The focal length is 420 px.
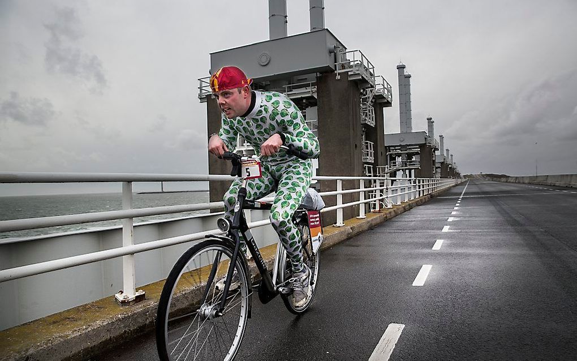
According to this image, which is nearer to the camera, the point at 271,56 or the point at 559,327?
the point at 559,327

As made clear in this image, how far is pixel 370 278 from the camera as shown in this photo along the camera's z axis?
16.7 feet

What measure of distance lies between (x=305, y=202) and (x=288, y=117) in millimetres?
877

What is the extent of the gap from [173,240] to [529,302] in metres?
3.38

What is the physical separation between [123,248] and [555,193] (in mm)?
26541

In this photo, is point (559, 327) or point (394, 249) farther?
point (394, 249)

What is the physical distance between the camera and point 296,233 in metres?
3.29

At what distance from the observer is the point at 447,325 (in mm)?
3393

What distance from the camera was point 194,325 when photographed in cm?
250

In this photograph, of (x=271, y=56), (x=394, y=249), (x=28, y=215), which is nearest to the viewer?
(x=28, y=215)

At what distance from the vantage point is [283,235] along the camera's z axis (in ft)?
10.4

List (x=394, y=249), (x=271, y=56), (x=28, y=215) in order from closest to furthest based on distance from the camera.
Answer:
1. (x=28, y=215)
2. (x=394, y=249)
3. (x=271, y=56)

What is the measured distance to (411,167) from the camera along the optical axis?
6488 centimetres

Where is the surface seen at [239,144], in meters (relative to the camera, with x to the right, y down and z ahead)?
(-4.00, -2.90, 33.62)

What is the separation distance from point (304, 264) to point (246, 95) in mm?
1572

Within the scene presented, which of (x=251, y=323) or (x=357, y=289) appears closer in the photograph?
(x=251, y=323)

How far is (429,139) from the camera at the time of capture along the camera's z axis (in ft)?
207

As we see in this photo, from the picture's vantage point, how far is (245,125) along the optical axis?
10.3ft

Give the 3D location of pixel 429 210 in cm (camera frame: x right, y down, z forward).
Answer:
(532, 112, 1573)

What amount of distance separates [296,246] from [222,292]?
2.89 ft

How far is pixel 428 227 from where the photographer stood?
10000mm

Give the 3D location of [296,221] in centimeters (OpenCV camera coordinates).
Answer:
(7, 37, 371)

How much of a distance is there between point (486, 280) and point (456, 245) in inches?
98.8
